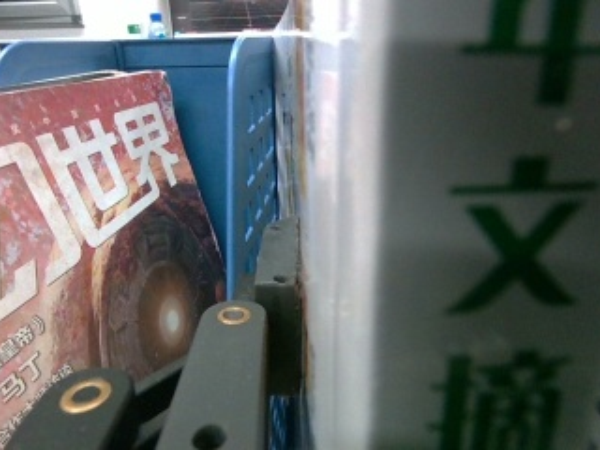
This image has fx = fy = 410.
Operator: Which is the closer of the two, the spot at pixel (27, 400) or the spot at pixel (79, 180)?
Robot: the spot at pixel (27, 400)
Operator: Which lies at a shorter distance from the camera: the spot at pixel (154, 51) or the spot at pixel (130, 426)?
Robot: the spot at pixel (130, 426)
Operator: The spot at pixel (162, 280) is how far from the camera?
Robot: 7.0 inches
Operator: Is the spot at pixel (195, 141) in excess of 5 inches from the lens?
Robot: yep
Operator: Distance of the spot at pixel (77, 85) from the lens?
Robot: 5.7 inches
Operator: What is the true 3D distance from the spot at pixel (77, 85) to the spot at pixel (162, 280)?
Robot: 3.3 inches
